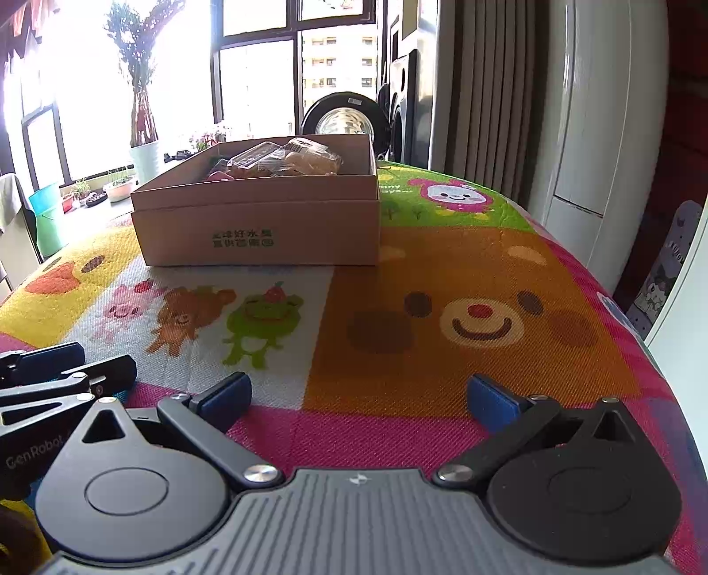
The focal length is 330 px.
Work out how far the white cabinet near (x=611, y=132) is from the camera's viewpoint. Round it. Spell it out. Fifty centimetres.
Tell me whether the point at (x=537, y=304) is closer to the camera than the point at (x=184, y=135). Yes.
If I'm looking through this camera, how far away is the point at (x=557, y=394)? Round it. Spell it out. Fourteen centimetres.
